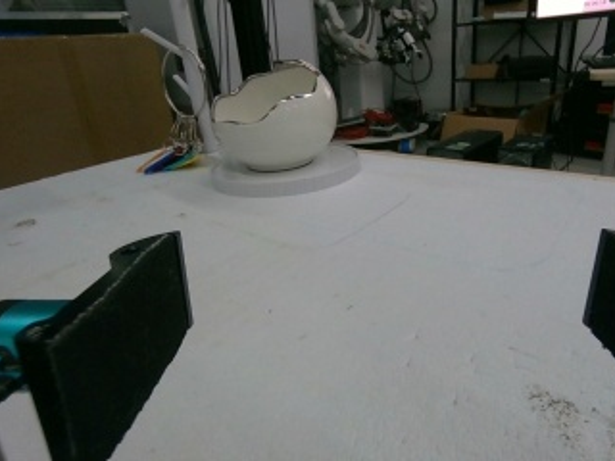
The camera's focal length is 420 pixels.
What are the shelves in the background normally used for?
They are normally used for storing equipment and other items.

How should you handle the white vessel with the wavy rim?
Grip it gently and keep it steady, since it looks smooth and could be breakable.

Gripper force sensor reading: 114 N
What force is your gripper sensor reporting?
The gripper force sensor is reporting 114 N.

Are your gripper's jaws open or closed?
Your gripper's jaws are open, with a wide gap between them.

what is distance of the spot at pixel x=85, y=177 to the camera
Roughly 56.8 centimeters.

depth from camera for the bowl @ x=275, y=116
Roughly 39.7 centimeters.

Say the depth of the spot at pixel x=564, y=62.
Roughly 259.3 centimeters.

